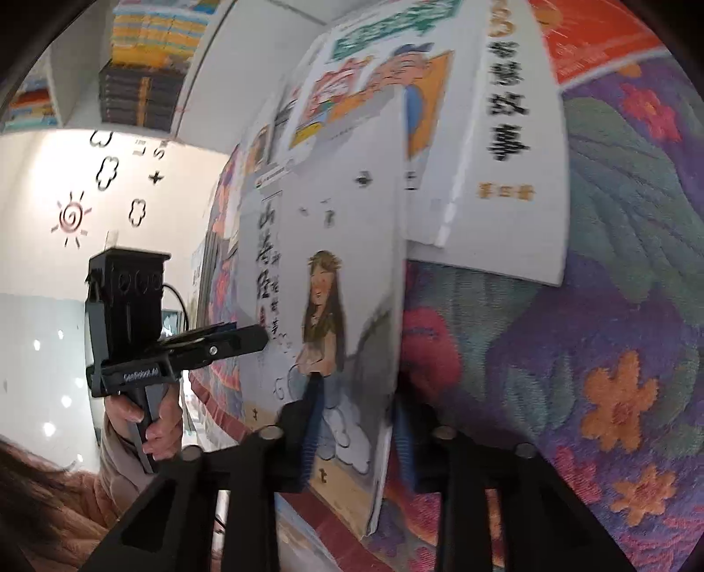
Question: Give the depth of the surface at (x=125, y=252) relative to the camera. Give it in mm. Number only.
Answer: 154

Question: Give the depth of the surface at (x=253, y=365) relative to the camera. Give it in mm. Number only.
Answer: 206

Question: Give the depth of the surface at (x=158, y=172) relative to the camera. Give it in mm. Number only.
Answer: 1287

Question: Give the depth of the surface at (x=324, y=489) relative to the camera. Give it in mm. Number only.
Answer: 143

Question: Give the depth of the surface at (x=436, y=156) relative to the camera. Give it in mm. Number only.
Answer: 98

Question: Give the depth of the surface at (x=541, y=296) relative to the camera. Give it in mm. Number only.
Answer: 69

